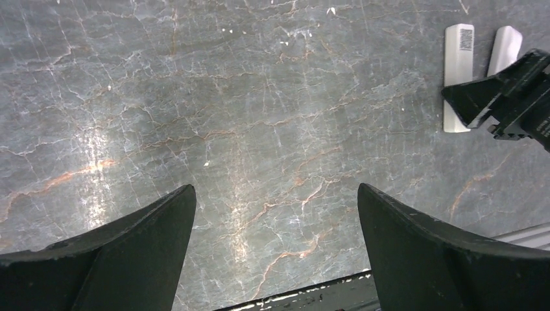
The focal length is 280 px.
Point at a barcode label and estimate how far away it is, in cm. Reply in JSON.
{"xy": [466, 32], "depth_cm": 38.2}
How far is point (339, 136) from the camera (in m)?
0.340
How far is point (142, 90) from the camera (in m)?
0.246
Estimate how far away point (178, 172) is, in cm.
26.7
